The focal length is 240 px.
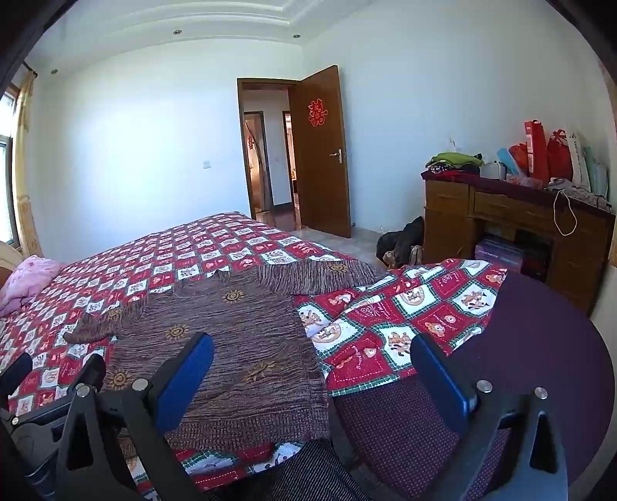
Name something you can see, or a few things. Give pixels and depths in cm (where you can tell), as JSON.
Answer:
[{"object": "wooden desk", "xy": [501, 216], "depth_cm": 90.6}, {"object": "purple mattress", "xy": [540, 347]}, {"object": "sweater", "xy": [231, 347], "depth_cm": 38.3}, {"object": "brown door", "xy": [320, 154], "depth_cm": 262.5}]

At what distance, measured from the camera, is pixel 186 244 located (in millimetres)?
1032

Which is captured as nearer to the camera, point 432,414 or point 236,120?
point 432,414

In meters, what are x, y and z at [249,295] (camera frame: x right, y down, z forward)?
(-0.142, 0.069, 0.532)

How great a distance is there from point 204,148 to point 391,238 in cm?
215.4

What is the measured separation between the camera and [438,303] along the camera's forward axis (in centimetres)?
41.0

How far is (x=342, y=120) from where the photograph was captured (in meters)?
2.180

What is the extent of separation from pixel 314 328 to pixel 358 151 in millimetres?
2306

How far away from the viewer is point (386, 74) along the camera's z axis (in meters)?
1.570

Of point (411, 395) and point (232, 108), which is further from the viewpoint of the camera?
point (232, 108)

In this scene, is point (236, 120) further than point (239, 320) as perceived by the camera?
Yes

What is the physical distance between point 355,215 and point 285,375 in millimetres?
2470

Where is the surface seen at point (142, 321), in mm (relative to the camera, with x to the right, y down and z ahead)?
(-400, 132, 448)

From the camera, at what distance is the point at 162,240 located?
1.184 metres

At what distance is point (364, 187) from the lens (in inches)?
93.06

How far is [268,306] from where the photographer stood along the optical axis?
0.488 metres

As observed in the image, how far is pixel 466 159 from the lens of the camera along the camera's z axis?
3.357 ft

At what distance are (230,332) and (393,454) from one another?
1.140 ft
